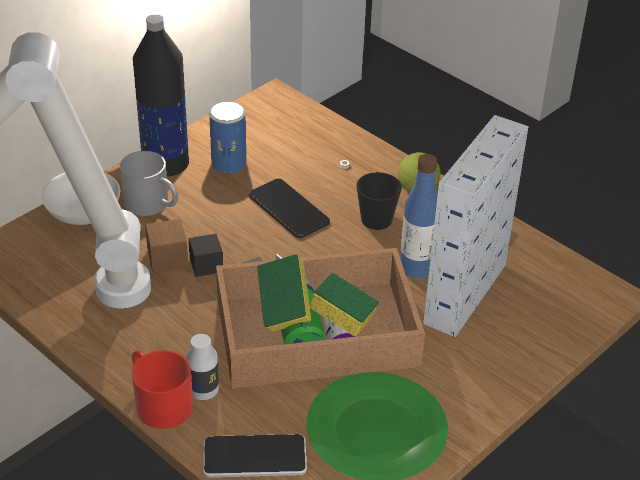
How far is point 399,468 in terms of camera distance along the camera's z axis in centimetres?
176.6

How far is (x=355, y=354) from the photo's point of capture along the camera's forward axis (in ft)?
6.191

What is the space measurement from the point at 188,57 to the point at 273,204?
1.364ft

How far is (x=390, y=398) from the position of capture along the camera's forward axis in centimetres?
187.4

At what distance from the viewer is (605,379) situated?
9.334ft

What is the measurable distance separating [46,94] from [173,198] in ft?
1.525

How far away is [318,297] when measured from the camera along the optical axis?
1909 millimetres

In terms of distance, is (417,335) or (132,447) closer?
(417,335)

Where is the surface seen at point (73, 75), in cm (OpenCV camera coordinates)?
(-45.0, -30.0, 223.6)

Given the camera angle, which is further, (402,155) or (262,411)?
(402,155)

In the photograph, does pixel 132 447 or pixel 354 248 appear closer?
pixel 354 248

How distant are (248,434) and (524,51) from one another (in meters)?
2.015

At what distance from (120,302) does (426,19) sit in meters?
2.016

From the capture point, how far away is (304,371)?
6.209 feet

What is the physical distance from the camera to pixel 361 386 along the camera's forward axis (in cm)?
188.3

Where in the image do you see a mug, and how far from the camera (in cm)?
(146,183), 214.6 cm

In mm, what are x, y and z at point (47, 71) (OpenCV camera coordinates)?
(-380, -235, 1709)

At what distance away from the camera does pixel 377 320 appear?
6.573ft
